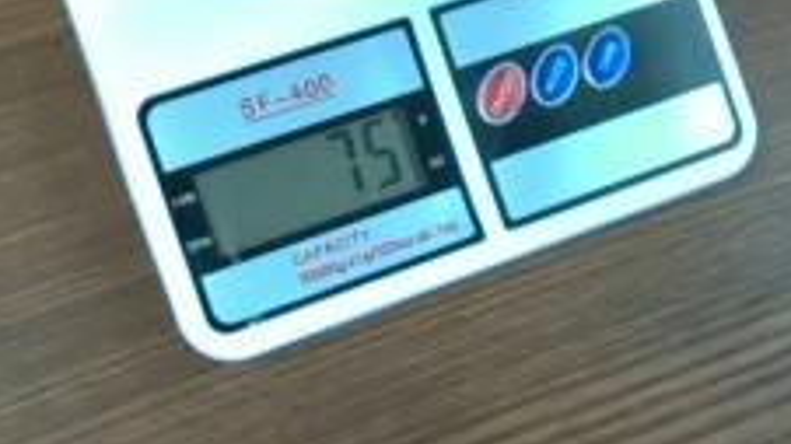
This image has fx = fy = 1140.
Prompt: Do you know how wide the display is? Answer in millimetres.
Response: 20 mm

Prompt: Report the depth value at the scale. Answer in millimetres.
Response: 267 mm

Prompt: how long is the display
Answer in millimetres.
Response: 50 mm

